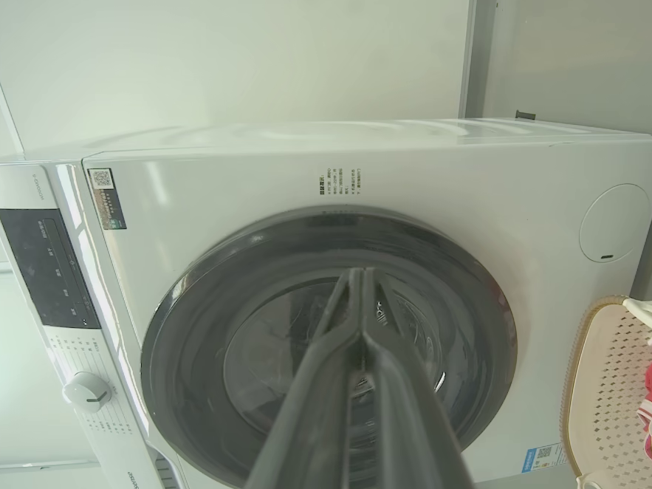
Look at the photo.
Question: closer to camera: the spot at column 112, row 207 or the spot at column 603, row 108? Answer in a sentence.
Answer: That would be the spot at column 112, row 207.

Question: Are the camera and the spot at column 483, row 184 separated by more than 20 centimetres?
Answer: yes

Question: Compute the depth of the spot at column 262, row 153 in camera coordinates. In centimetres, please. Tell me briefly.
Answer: About 41.4 centimetres from the camera.

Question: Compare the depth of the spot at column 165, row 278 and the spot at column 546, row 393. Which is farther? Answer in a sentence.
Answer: The spot at column 546, row 393 is the more distant one.

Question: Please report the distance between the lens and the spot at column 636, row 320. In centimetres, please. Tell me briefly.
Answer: 40.4 centimetres or so.

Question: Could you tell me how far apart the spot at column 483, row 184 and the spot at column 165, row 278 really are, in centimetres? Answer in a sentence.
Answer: It's about 40.0 centimetres.

